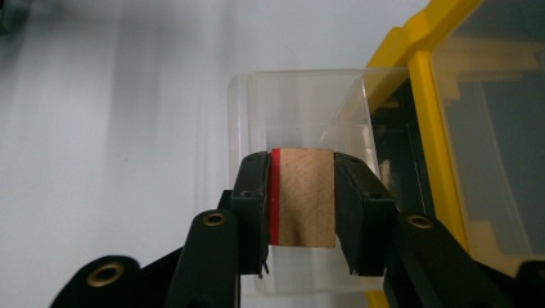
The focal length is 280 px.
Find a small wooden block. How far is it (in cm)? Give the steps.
Pixel: (301, 182)
Edge pixels: (302, 149), (302, 245)
Size in pixels = 245 - 149 = 96 px
True size: about 2.7 cm
Depth = focal length * true size / size in pixels = 280 * 2.7 / 96 = 7.9 cm
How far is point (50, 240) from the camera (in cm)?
22.3
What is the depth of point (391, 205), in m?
0.066
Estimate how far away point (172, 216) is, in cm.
23.4
